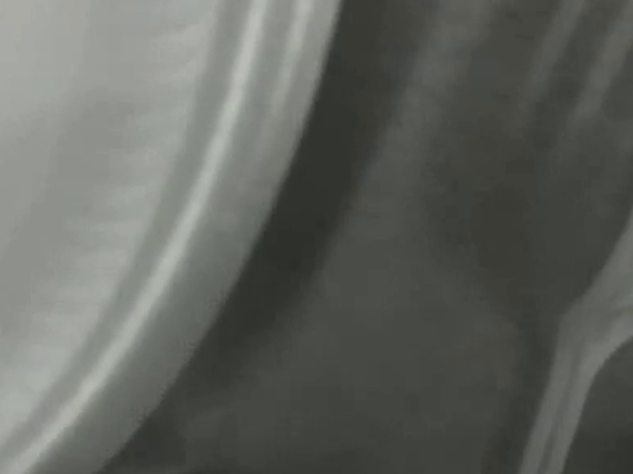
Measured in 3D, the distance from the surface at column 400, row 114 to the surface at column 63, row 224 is 1.8 inches.
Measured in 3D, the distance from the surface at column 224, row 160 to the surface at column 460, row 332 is 2.1 inches.
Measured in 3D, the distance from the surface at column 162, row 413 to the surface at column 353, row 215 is 1.5 inches.
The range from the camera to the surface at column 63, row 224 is 5.0 inches.
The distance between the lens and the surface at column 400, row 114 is 5.8 inches.
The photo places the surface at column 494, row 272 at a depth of 6.1 inches.
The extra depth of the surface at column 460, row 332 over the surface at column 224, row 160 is 1.6 inches.
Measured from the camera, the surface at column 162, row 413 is 6.3 inches away.
